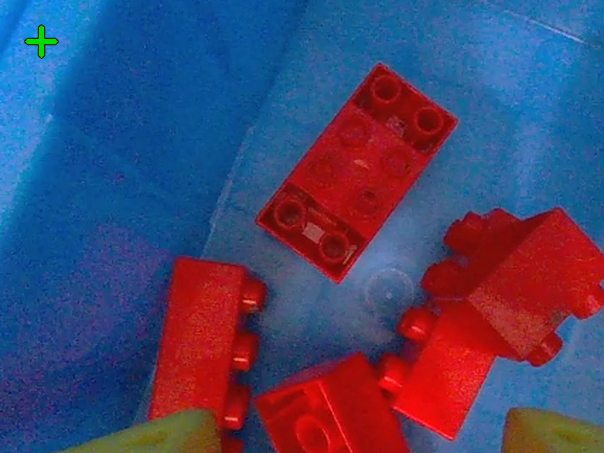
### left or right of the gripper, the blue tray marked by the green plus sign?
left

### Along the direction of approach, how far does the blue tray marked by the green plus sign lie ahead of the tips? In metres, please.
0.011

